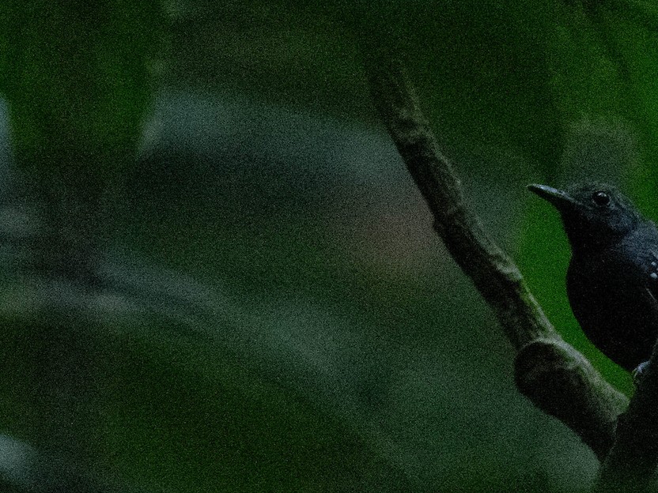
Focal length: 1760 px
**Question:** So how far away from us is the small black bird at 640,306 in this picture? Don't use digits.
**Answer:** seventy-four centimetres

**Question:** What is the true 3D distance from the small black bird at 640,306 to the diagonal branch at 493,271? Don't use digits.
**Answer:** twelve centimetres

